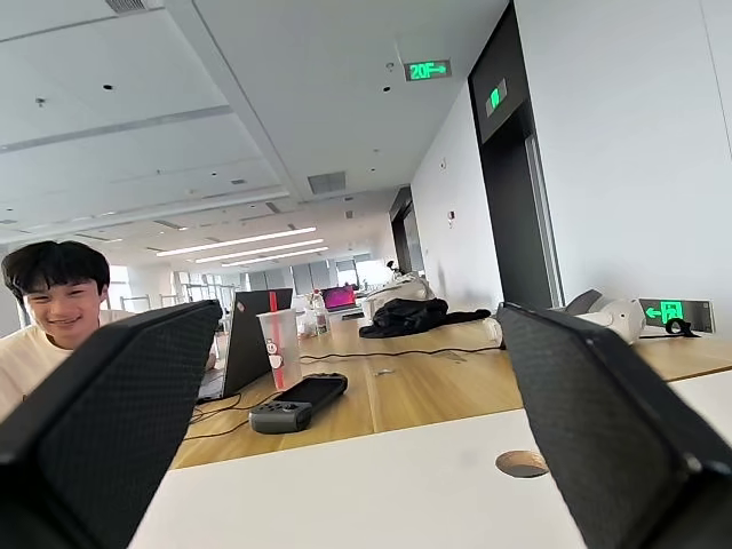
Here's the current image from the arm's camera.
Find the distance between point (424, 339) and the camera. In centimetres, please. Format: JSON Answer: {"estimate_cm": 106.1}
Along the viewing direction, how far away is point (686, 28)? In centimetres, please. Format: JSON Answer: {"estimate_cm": 116.5}
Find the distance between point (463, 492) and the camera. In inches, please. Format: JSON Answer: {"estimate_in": 12.3}
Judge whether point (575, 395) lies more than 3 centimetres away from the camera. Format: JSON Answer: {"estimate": true}
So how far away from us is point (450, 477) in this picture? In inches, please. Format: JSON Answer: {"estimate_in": 13.3}
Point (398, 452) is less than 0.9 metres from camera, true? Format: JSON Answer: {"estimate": true}
